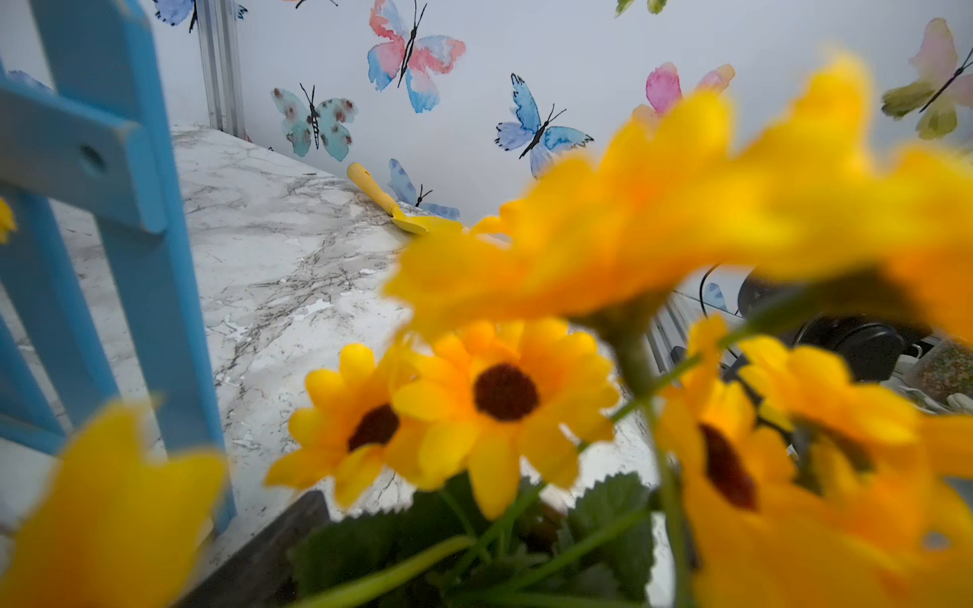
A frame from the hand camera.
the yellow scoop located at column 413, row 224 depth from viewpoint	42.5 centimetres
the yellow scoop located at column 413, row 224 horizontal offset from tool tip	9.6 centimetres left
